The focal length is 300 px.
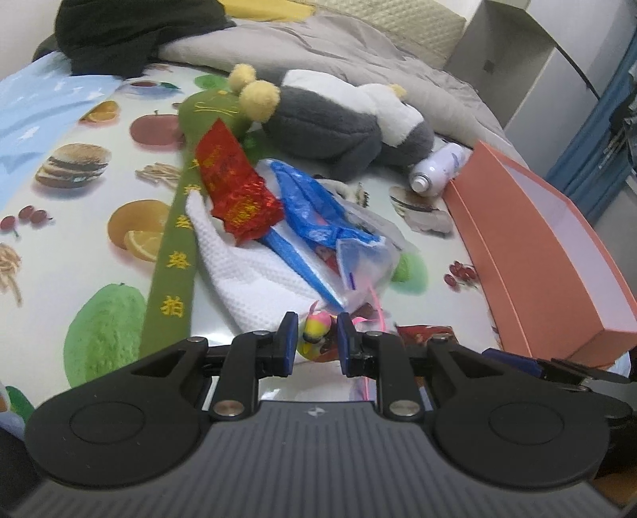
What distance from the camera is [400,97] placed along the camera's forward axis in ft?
1.314

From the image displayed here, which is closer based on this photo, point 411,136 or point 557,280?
point 557,280

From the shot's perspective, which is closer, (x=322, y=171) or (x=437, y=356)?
(x=437, y=356)

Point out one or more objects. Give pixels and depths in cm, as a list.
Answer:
- fruit-print cloth [80, 207]: 21.7 cm
- grey quilt [339, 44]: 76.4 cm
- white waffle cloth [247, 275]: 22.3 cm
- red foil packet [235, 187]: 23.1 cm
- blue plastic bag [315, 207]: 27.1 cm
- long green plush stick [175, 247]: 20.0 cm

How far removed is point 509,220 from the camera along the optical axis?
31.7cm

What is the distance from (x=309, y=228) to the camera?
0.258 m

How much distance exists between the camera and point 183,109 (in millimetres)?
314

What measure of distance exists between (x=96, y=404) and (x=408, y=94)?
75.0 cm

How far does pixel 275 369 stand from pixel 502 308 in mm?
309

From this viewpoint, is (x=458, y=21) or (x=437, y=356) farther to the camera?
(x=458, y=21)

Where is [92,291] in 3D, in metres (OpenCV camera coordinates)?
(-0.170, 0.031, 0.177)

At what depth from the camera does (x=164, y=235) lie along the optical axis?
0.683ft

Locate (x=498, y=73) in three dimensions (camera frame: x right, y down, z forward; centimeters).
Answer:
(136.4, -133.2, 164.4)

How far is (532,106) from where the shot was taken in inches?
57.78

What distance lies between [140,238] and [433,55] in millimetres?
2137

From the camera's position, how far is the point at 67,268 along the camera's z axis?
17.7 centimetres

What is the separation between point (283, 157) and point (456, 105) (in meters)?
0.579

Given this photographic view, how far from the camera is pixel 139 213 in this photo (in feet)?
0.789
